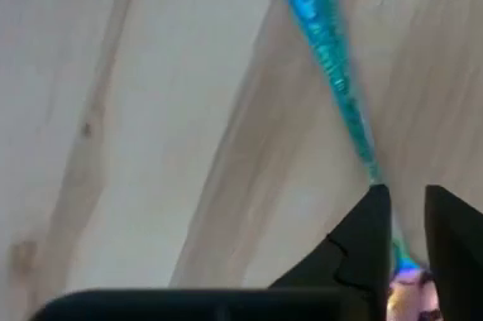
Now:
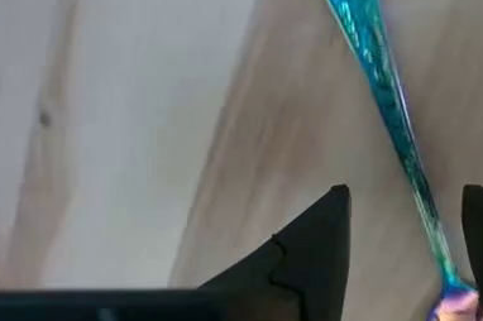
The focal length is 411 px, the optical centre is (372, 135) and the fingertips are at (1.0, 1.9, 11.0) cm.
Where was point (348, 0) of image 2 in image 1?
[324, 44]
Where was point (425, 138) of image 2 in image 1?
[382, 145]
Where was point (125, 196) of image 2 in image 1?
[146, 192]
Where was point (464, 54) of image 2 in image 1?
[410, 83]
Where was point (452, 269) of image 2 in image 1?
[404, 250]
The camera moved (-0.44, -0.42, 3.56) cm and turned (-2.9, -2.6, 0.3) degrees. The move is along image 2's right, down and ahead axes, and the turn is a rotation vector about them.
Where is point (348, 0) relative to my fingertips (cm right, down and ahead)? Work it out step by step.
Match in image 1: (324, 44)
Lens distortion: small
With the camera's turn undone = (324, 44) rotated by (2.9, 2.6, -0.3) degrees = (342, 23)
Shift in y = 23 - 0 = 23 px
Pixels from centre = 23 - 135 = -112 px
Depth = (focal length * move down - pixels from centre * move ahead) / shift = (411 * (-0.42) - (-112) * 3.56) / 23 = (-172.62 - (-398.72)) / 23 = 226.1 / 23 = 9.8 cm
Right of the camera = (x - centre x) * depth / focal length = (348 - 372) * 9.8 / 411 = -0.6 cm
Down from the camera = (y - centre y) * depth / focal length = (0 - 135) * 9.8 / 411 = -3.2 cm
Offset = (right, down, depth) - fingertips = (-0.6, -3.2, 9.8) - (1.0, 1.9, 11.0) = (-1.6, -5.1, -1.2) cm
If I closed now, would that point be between the fingertips? no
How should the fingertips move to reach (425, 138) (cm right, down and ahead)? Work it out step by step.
Match in image 1: (382, 145)
Lens distortion: small
With the camera's turn undone = (382, 145) rotated by (2.9, 2.6, -0.3) degrees = (401, 124)
Shift in x = 401 - 425 = -24 px
Pixels from centre = 401 - 372 = 29 px
Depth = (focal length * move right - pixels from centre * move ahead) / shift = (411 * (-0.44) - 29 * 3.56) / (-24) = (-180.84 - 103.24) / (-24) = -284.08 / (-24) = 11.8 cm
Right of the camera = (x - centre x) * depth / focal length = (425 - 372) * 11.8 / 411 = 1.5 cm
Down from the camera = (y - centre y) * depth / focal length = (138 - 135) * 11.8 / 411 = 0.1 cm
Offset = (right, down, depth) - fingertips = (1.5, 0.1, 11.8) - (1.0, 1.9, 11.0) = (0.5, -1.8, 0.8) cm
If I closed now, would that point be between the fingertips? maybe
